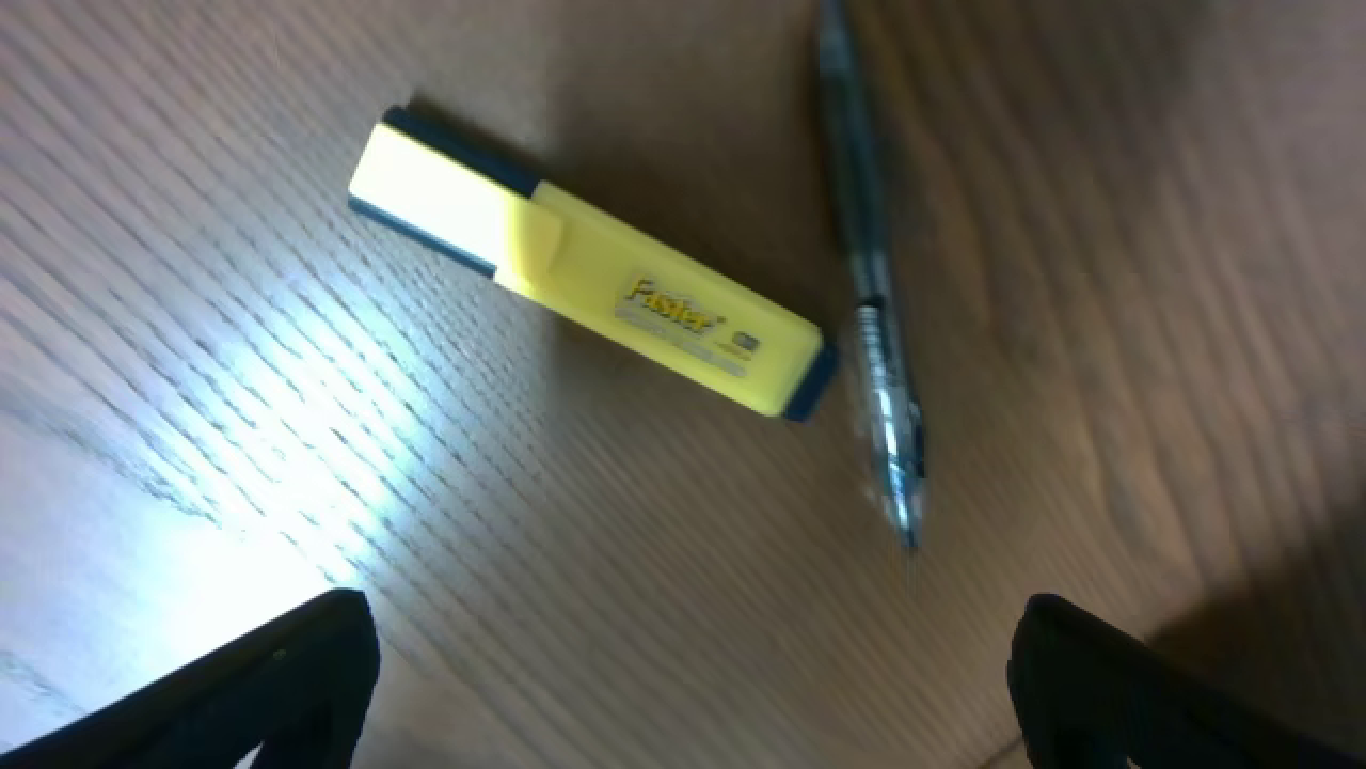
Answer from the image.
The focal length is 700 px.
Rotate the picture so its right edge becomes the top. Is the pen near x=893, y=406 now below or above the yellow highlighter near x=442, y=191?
above
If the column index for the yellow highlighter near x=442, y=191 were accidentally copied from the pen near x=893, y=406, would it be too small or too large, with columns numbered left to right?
too large
